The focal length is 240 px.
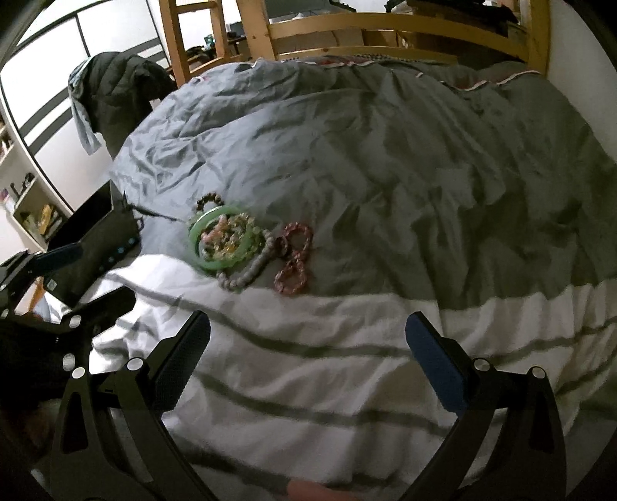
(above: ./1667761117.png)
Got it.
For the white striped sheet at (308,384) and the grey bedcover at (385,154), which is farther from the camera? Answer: the grey bedcover
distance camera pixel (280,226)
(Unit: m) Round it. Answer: 0.23 metres
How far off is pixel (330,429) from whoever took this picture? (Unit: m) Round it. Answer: 0.12 metres
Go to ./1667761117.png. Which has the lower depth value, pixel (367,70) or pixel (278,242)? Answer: pixel (278,242)
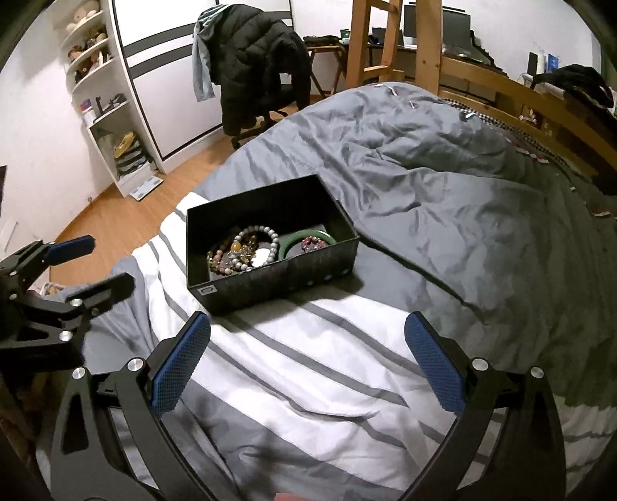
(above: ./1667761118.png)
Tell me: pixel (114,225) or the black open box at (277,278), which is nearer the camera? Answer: the black open box at (277,278)
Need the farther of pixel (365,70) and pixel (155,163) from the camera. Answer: pixel (155,163)
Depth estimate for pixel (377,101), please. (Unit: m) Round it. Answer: 0.43 metres
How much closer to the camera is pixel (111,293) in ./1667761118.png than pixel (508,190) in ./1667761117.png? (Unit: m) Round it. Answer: 0.07 metres
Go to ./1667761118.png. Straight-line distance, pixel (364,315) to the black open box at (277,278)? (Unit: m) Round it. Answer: 0.09 metres
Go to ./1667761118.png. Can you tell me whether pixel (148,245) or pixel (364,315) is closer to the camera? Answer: pixel (364,315)
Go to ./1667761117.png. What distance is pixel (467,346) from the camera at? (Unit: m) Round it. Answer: 0.13 metres
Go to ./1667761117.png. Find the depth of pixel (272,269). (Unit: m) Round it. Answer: 0.21 metres
